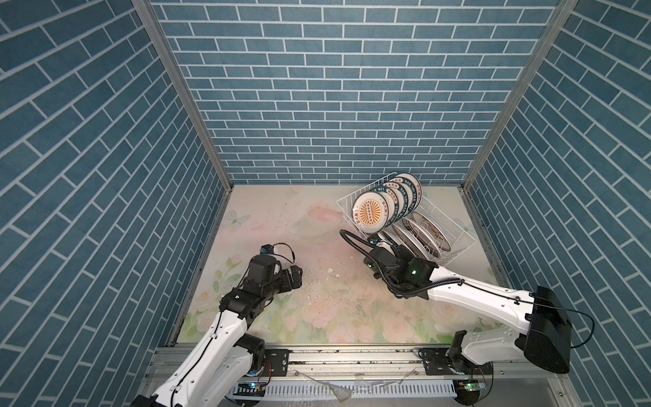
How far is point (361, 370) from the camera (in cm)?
74.4
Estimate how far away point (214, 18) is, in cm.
74.4
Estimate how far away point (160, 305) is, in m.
0.786
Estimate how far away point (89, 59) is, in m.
0.565
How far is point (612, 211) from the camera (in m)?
0.606
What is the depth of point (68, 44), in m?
0.516
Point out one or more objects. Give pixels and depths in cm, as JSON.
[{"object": "clear plastic piece", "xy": [340, 393], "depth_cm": 70.0}, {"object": "red rim small plate", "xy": [419, 194], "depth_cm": 102.9}, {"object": "aluminium base rail", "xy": [273, 361], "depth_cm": 74.7}, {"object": "white vent grille strip", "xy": [433, 388], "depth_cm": 71.5}, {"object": "orange sunburst small plate", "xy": [370, 211], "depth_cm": 103.5}]
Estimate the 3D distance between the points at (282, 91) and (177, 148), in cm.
42.0
